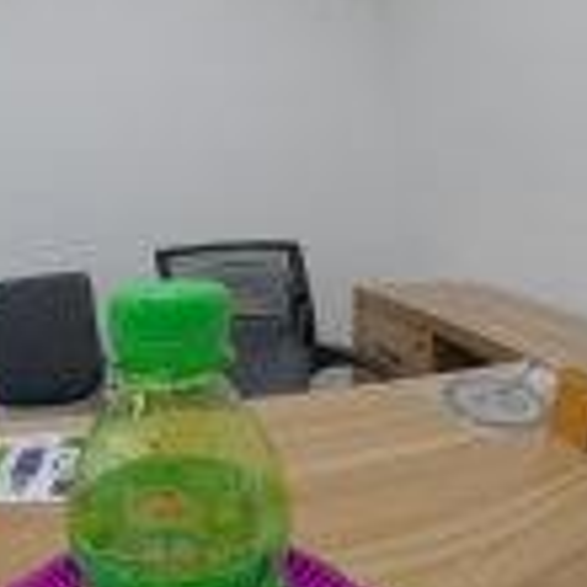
**Question:** Please tell me the depth of the green plastic bottle at pixel 184,557 as seen from the camera.
**Answer:** About 0.08 m.

**Question:** I'm wondering how far the wooden table at pixel 386,488 is from the green plastic bottle at pixel 184,557.
**Answer:** Estimated: 0.33 m.

**Question:** How far into the scene is the wooden table at pixel 386,488, counting from the camera?
**Answer:** About 0.37 m.

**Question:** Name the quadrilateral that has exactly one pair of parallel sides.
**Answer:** A trapezoid (trapezium)

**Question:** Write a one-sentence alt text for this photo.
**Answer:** A capped plastic bottle stands in front of a wooden desk in an office, with dark chairs and a plain pale wall behind it.

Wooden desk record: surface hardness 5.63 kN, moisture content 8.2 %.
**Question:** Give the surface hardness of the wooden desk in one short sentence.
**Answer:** The surface hardness of the wooden desk is 5.63 kN.

**Question:** In this picture, how far from the camera is point 349,306?
**Answer:** Depth: 1.83 m.

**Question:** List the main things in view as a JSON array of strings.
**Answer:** ["green-capped bottle", "purple ridged object", "wooden desk", "wooden cabinet with a drawer", "mesh-backed office chair", "dark chair", "printed sheet", "sheet with a grey circular design", "orange object", "pale wall"]

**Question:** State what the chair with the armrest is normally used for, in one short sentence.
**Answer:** It is normally used for sitting on while working at a desk.

